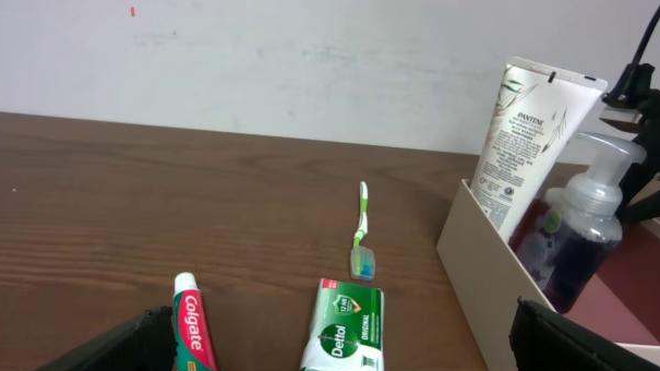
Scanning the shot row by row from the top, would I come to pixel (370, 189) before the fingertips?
yes
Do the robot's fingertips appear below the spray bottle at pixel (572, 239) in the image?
yes
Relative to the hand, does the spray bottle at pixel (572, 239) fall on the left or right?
right
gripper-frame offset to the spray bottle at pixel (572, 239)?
204 mm to the right, then 95 mm down, then 187 mm forward
